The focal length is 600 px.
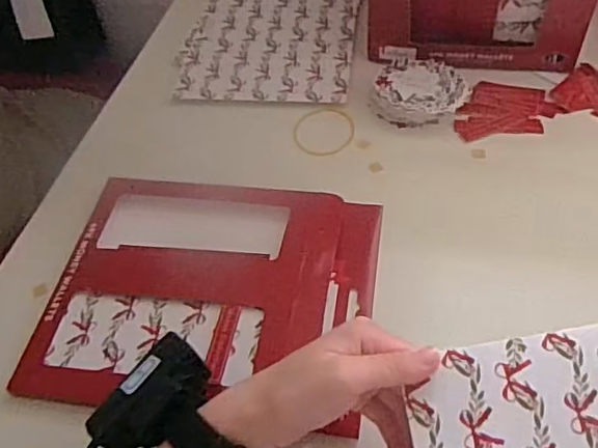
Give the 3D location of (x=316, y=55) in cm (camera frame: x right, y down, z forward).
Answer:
(1.8, -17.5, 62.5)

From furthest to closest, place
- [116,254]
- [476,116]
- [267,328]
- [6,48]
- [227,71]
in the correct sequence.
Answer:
[6,48], [227,71], [476,116], [116,254], [267,328]

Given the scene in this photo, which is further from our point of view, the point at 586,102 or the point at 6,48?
the point at 6,48

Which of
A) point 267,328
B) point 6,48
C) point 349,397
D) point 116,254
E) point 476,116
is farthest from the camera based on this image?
point 6,48

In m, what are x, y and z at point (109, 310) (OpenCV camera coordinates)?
(-0.137, 0.062, 0.435)

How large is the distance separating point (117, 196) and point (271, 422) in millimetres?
267

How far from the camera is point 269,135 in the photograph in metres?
0.56

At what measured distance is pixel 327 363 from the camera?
0.999 feet

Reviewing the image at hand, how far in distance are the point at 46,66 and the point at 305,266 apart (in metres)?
0.67

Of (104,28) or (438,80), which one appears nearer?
(438,80)

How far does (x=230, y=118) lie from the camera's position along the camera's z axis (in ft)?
1.89

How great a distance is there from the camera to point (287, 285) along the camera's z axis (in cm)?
43.0

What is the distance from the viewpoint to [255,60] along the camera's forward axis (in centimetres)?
62.8

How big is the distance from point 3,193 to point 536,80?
59.9cm

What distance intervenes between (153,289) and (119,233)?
6.5 cm

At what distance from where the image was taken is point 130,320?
0.43 meters

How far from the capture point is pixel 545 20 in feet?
1.84

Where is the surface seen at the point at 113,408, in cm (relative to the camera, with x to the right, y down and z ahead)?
(-10.1, 10.1, 32.9)

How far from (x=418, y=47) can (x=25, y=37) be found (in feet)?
1.95

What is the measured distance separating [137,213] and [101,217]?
0.098 ft

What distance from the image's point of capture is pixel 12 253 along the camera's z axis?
49.8cm

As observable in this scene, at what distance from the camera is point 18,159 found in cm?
73.6

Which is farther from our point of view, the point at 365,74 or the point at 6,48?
the point at 6,48
